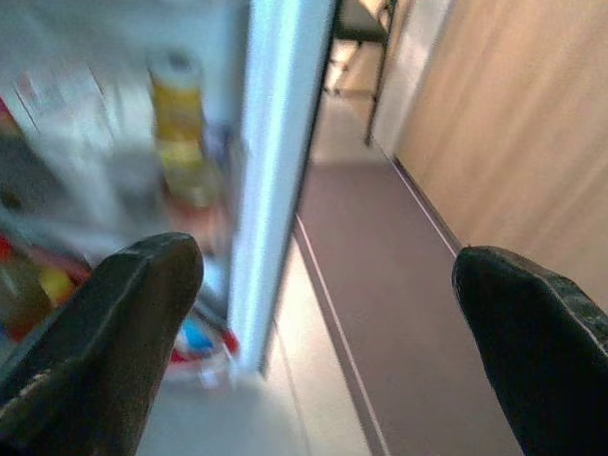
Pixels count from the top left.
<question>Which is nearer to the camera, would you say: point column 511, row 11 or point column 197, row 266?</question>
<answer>point column 197, row 266</answer>
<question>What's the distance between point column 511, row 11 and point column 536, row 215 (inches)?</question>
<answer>20.2</answer>
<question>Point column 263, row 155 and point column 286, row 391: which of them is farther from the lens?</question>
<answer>point column 286, row 391</answer>
